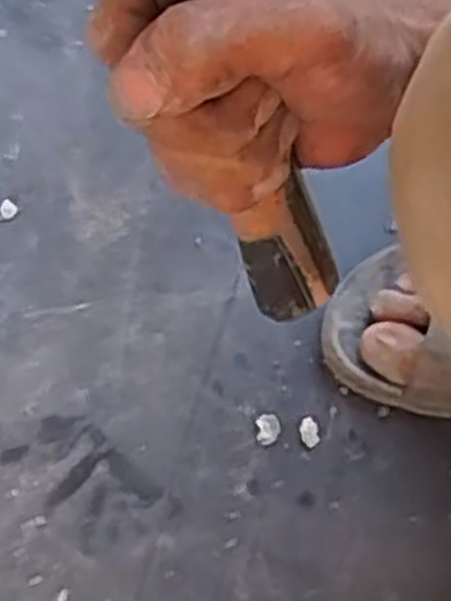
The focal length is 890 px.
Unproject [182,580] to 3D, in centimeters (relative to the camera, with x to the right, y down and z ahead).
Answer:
(-2.5, 15.3, 53.5)

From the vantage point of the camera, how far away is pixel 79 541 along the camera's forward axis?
0.544 meters

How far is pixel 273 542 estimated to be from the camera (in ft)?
1.786

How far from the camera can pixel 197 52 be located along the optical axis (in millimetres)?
225

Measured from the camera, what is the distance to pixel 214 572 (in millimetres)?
537

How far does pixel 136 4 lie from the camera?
9.48 inches

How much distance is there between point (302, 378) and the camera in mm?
573

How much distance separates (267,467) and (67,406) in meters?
0.127

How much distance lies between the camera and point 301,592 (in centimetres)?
53.5

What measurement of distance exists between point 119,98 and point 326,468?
367 mm

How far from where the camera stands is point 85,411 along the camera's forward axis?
0.569 meters

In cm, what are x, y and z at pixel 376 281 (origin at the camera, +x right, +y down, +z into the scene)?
(9.6, -1.4, 58.5)

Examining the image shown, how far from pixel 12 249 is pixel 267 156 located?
362 mm

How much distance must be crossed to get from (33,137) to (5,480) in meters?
0.235

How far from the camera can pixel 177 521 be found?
54.6 cm

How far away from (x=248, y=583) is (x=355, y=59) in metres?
0.365

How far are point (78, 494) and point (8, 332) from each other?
0.367ft

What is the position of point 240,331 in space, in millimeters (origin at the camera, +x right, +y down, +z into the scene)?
(9, 18, 581)
